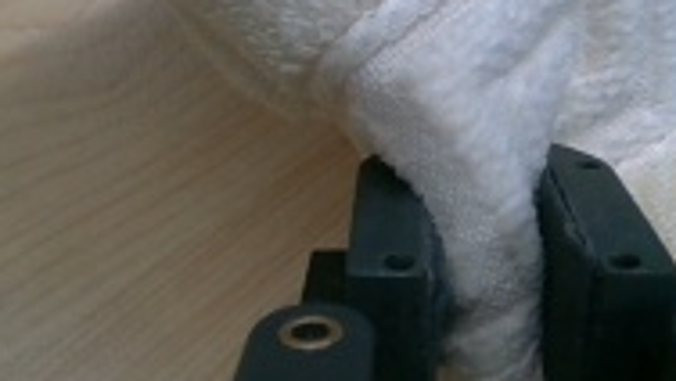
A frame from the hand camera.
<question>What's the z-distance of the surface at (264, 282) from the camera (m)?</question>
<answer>0.183 m</answer>
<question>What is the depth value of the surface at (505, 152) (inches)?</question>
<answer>3.7 in</answer>
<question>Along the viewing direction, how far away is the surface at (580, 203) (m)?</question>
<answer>0.087 m</answer>
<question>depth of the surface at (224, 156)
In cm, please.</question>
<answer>20.0 cm</answer>
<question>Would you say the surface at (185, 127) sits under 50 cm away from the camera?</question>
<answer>yep</answer>
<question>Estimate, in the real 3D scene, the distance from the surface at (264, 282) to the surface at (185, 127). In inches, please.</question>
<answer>1.9 in</answer>
